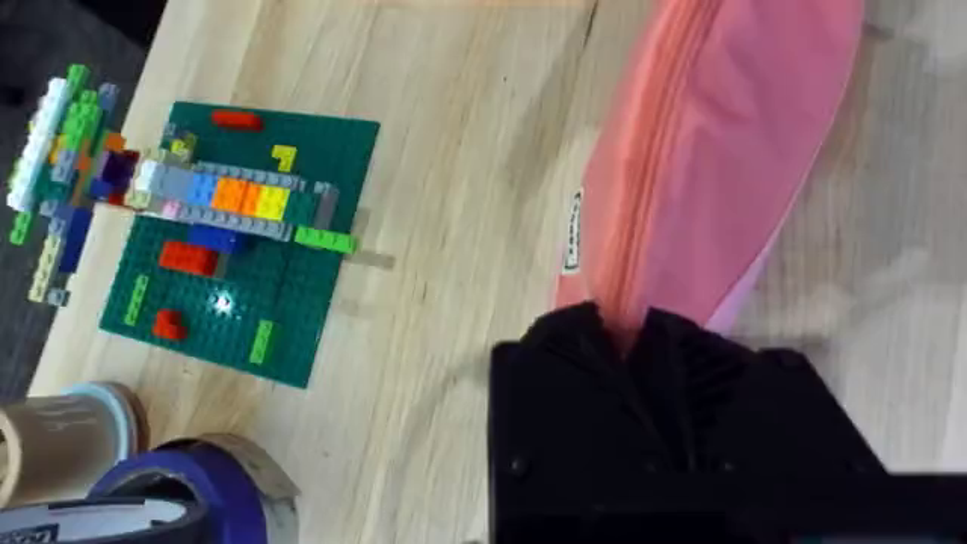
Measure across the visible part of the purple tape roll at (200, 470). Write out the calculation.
True span ~ 7.4 cm
Opposite edges: (123, 460), (262, 512)
Span in pixels = sqrt((262 - 123)**2 + (512 - 460)**2) = 148 px
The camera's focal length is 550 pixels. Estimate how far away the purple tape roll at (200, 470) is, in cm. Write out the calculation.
Depth = focal length * true span / span in pixels = 550 * 7.4 / 148 = 27.5 cm
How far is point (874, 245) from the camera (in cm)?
24.3
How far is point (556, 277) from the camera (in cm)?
28.1
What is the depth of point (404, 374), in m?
0.294
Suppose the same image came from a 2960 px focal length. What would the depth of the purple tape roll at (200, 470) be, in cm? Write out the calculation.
Depth = focal length * true span / span in pixels = 2960 * 7.4 / 148 = 148.0 cm
